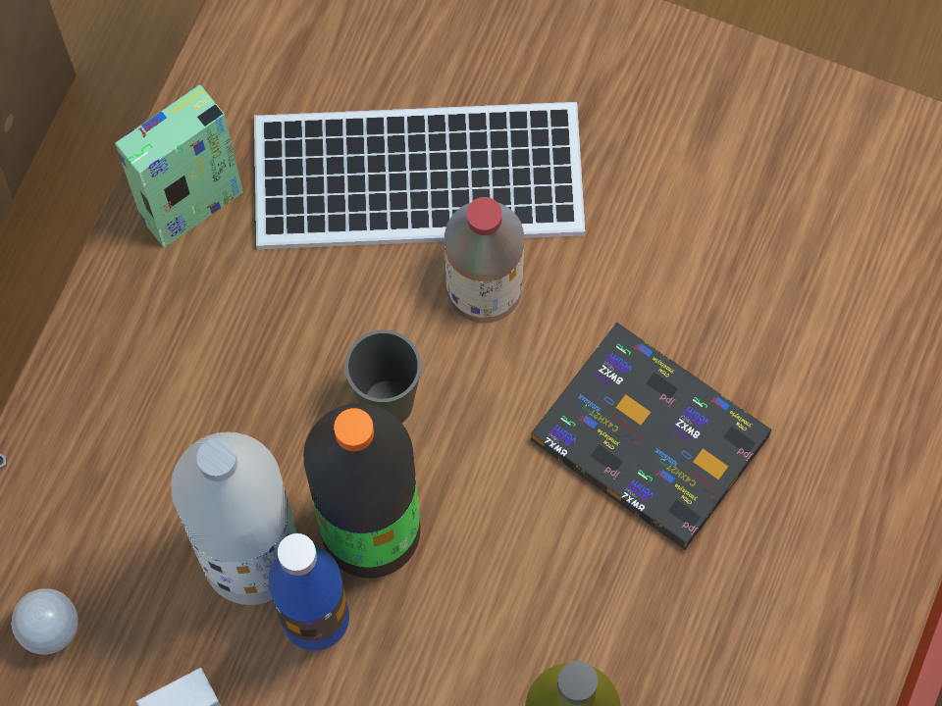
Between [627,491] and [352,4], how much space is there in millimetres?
548

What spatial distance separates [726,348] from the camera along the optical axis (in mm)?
2307

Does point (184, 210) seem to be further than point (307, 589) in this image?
Yes

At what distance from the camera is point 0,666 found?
2.22 metres

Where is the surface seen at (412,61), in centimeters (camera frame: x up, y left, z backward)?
(27.5, 5.5, -240.1)

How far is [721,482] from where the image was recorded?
7.354ft

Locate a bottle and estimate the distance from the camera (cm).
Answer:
(484, 260), 218.7 cm

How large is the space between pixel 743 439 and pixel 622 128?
0.33m

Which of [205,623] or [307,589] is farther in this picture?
[205,623]

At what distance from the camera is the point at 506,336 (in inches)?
91.04

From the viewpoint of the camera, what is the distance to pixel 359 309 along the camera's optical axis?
91.40 inches

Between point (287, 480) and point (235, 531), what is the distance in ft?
0.86

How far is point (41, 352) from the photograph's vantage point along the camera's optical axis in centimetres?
231.0

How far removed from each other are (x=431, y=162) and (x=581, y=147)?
0.14 meters

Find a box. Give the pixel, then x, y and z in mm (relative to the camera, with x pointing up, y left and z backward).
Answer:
[181, 166], at (163, 252, -2218)

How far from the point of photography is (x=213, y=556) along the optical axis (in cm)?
208.1

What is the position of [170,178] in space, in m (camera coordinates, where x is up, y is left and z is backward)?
(0.152, 0.263, -2.225)

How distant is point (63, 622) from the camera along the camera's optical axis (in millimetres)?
2180

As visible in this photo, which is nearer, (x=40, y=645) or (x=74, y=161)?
(x=40, y=645)
